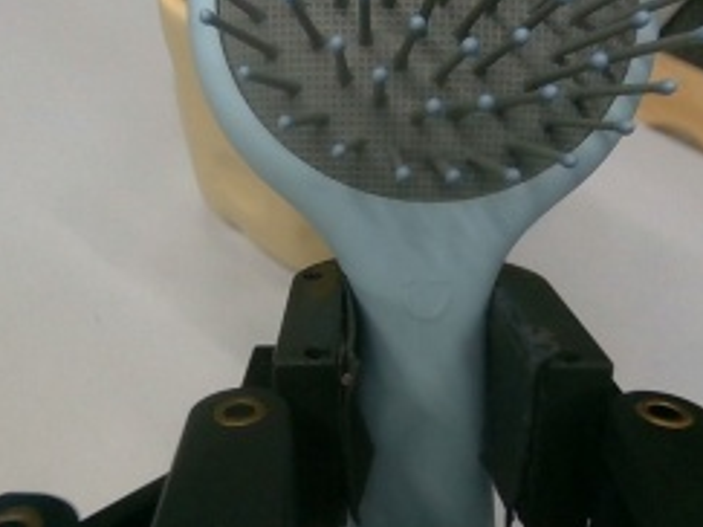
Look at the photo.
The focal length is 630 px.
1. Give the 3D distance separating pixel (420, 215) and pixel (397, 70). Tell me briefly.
0.7 in or so.
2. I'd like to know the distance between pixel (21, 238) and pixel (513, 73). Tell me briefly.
10.4 in
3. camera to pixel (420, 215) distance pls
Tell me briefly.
Estimated at 3.1 in.
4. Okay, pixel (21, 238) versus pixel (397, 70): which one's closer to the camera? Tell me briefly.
It's pixel (397, 70).
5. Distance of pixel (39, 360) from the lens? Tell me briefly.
The camera is 9.8 in from pixel (39, 360).
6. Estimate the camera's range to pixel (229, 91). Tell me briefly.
Maybe 3.1 in.
